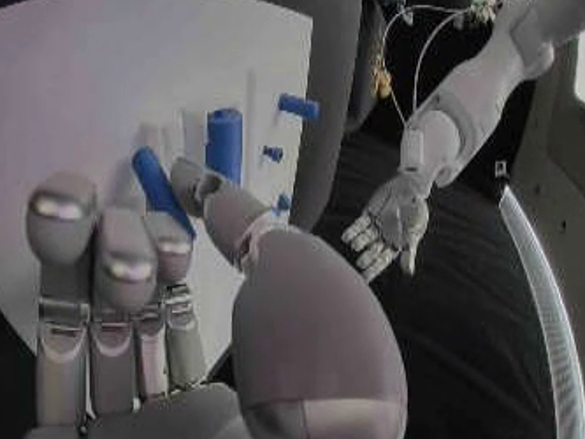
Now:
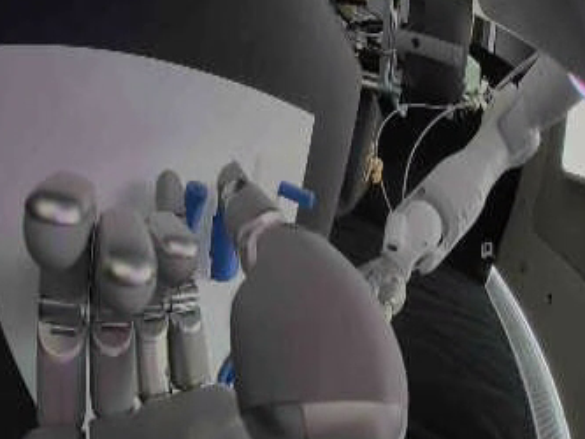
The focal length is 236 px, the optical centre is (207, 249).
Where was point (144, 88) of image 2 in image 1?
[117, 19]
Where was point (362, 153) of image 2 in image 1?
[368, 65]
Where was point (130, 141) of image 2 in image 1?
[110, 78]
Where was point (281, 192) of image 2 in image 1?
[283, 106]
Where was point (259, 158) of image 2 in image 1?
[252, 73]
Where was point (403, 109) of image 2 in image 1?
[409, 17]
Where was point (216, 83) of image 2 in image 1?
out of view
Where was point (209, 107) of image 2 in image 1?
[194, 27]
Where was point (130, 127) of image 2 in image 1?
[107, 64]
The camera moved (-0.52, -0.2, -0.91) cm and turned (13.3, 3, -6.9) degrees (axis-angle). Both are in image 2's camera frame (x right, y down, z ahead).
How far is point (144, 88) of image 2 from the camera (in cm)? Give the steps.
Same point in image 1: (117, 19)
Lens distortion: too large to triangulate
Estimated depth: about 12.1 cm
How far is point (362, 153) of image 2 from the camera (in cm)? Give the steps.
Same point in image 1: (368, 65)
Lens distortion: too large to triangulate
Estimated depth: about 114.0 cm
